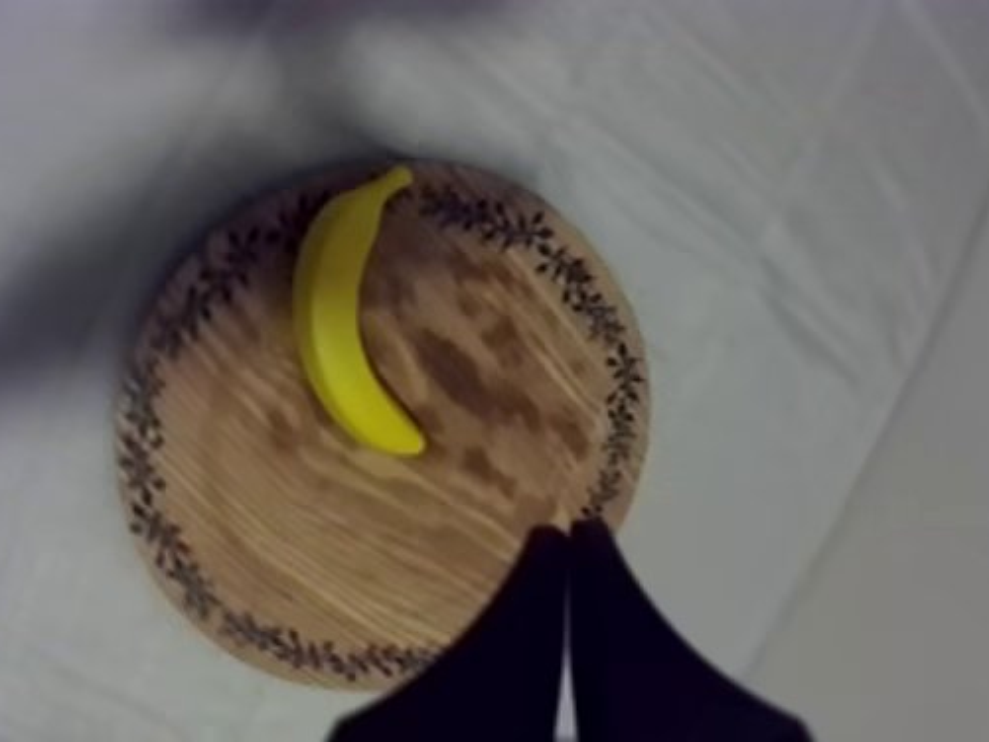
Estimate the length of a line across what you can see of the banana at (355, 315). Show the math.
Physical size ~ 11.8 cm
Endpoints: (349, 192), (362, 441)
Apparent size = sqrt((362 - 349)**2 + (441 - 192)**2) = 249 px
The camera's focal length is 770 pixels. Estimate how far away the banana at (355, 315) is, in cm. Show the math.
Distance from the camera = focal length * physical size / apparent size = 770 * 11.8 / 249 = 36.5 cm
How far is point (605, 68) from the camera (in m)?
0.404
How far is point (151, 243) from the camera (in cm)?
31.4
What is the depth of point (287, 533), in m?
0.379
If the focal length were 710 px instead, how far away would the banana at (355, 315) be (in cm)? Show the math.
Distance from the camera = focal length * physical size / apparent size = 710 * 11.8 / 249 = 33.6 cm
